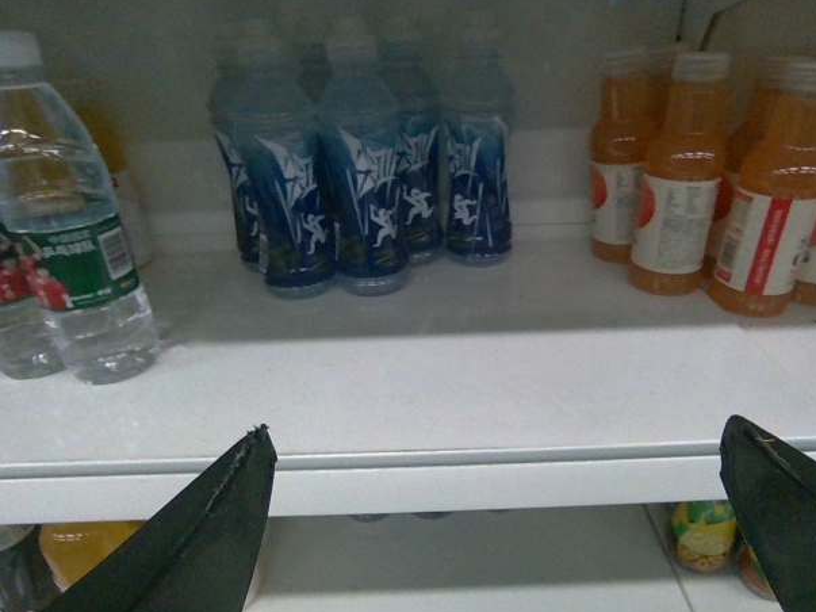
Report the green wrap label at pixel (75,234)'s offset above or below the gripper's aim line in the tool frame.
4.8 centimetres down
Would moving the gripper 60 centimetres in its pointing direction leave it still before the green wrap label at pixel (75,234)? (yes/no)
No
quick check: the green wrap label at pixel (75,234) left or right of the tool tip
Left
